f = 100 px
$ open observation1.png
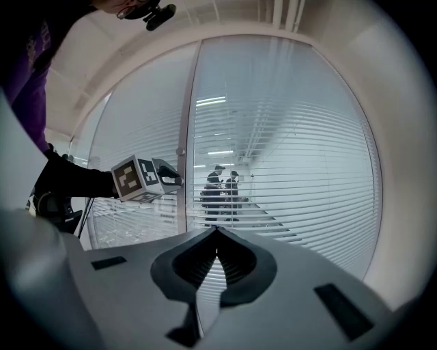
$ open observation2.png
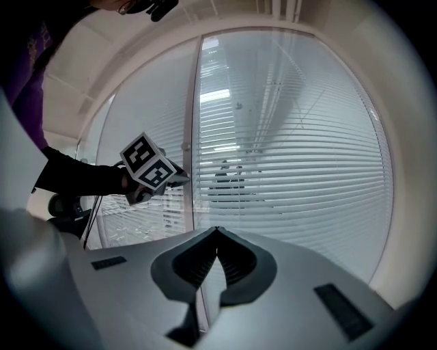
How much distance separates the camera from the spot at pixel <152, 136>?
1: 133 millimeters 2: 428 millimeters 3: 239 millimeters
2
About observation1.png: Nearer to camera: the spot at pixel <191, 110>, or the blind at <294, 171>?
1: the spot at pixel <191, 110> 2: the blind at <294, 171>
2
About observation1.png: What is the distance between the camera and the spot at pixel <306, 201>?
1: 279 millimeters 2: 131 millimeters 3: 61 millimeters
1
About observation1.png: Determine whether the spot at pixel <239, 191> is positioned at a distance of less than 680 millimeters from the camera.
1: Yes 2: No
1
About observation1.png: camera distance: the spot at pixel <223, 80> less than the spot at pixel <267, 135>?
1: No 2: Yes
1
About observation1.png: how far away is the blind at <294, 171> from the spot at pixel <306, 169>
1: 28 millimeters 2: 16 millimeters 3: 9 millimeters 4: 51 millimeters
4
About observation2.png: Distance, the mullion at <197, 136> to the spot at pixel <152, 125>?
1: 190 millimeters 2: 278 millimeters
2
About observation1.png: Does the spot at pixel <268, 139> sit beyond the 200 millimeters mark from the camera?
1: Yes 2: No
1
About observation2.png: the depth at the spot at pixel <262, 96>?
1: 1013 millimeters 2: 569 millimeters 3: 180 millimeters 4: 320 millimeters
4
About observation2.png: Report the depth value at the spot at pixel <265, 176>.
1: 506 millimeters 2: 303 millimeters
2
